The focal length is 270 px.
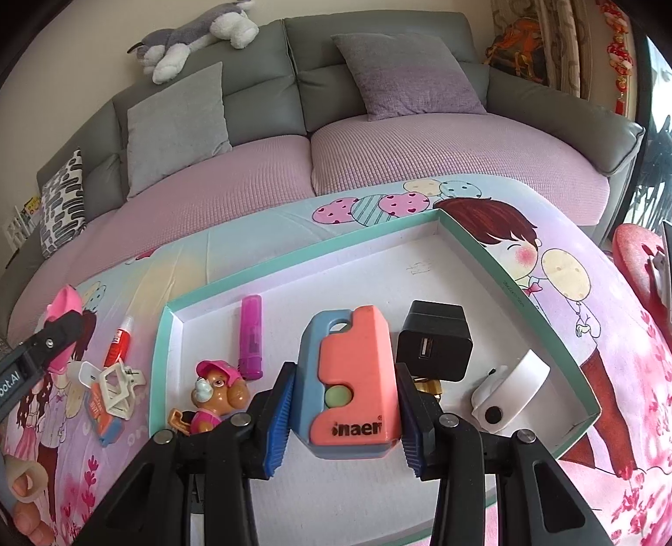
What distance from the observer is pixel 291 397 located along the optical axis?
0.096 m

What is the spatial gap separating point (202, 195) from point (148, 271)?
23.2cm

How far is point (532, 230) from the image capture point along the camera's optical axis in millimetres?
239

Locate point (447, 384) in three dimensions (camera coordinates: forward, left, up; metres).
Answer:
(0.157, -0.074, -0.073)

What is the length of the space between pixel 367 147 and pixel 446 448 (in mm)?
532

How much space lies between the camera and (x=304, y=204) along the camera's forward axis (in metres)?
0.363

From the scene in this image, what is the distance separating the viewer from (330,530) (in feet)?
0.336

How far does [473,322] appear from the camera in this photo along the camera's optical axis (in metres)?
0.185

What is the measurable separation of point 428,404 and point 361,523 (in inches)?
4.01

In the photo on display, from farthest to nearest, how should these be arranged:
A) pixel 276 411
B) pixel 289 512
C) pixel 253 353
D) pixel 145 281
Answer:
1. pixel 145 281
2. pixel 253 353
3. pixel 289 512
4. pixel 276 411

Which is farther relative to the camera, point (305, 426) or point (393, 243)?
point (393, 243)

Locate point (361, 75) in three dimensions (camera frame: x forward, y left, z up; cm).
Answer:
(65.0, -7.3, 60.1)

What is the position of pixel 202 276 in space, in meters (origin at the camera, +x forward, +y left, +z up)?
(0.289, 0.157, -0.001)

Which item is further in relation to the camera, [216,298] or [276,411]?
[216,298]

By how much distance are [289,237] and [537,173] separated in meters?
0.504

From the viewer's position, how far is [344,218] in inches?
12.37

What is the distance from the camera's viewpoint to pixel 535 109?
0.584 metres

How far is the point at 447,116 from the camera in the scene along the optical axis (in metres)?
0.636

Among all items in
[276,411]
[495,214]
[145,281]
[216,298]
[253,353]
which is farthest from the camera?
[145,281]

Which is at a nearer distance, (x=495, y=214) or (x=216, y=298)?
(x=216, y=298)

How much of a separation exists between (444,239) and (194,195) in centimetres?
50.1

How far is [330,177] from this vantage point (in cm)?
47.1

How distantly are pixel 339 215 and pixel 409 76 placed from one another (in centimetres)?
64.1
